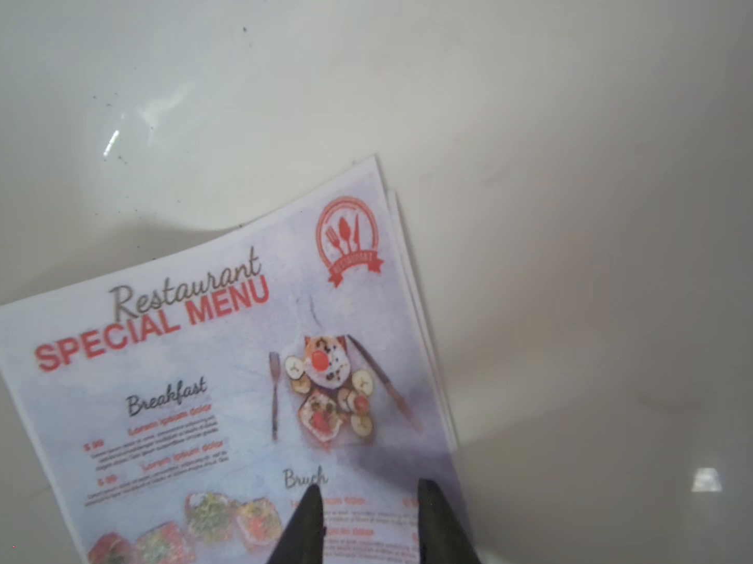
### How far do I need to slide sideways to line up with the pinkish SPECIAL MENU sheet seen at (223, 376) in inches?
left 1.9

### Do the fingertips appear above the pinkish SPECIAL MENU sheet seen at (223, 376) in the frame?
no

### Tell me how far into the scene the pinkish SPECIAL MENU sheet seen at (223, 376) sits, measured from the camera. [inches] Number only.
4.3

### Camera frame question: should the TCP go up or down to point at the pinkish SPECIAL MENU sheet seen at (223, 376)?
up

